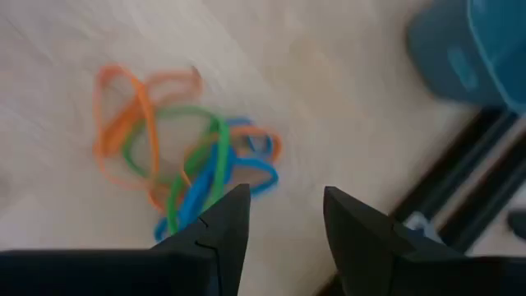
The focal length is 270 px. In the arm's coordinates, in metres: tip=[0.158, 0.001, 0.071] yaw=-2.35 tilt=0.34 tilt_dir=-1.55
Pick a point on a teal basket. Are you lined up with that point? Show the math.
Teal basket: at (466, 34)
Spot straight below the gripper: (252, 162)
Offset right in the picture: about 0.127 m
Offset up in the picture: about 0.085 m
Picture right, in the arm's axes = (cos(yaw), sin(yaw)) = (cos(-2.35), sin(-2.35)) = (-0.703, -0.711)
Picture up, in the arm's axes = (-sin(yaw), cos(yaw)) = (0.711, -0.703)
Move = offset right * picture right + offset up * picture up = 0.127 * (-0.703, -0.711) + 0.085 * (0.711, -0.703) = (-0.029, -0.150) m
Target = tip + move = (0.158, 0.001) + (-0.029, -0.150) = (0.129, -0.149) m
Length of the move = sqrt((-0.029)^2 + (-0.150)^2) = 0.153 m
Lined up (within 0.02 m)? 0.153 >= 0.02, so no
